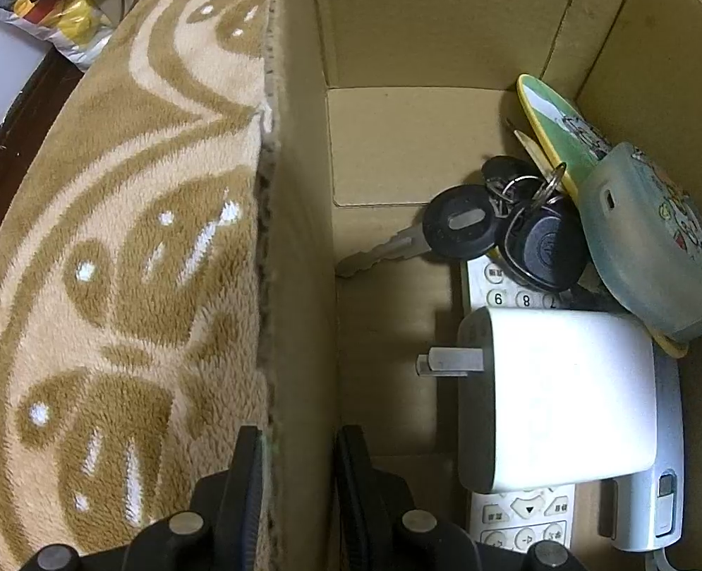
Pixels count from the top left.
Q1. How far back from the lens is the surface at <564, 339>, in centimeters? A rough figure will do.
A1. 11cm

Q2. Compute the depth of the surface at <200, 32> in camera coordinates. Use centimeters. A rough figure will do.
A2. 26cm

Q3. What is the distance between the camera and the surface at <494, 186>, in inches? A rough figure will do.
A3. 6in

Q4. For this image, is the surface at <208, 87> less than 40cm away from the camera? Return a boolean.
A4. True

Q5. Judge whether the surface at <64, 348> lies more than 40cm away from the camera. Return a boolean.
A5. False

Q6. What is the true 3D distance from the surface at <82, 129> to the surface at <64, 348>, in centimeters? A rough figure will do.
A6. 15cm

